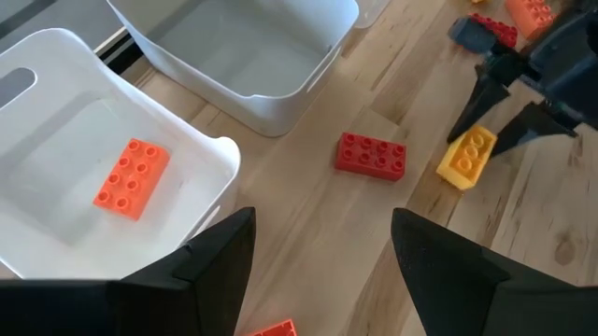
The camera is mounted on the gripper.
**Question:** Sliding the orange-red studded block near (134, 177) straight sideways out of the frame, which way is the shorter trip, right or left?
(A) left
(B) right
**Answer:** A

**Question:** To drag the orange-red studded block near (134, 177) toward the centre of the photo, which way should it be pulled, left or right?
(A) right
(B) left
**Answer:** A

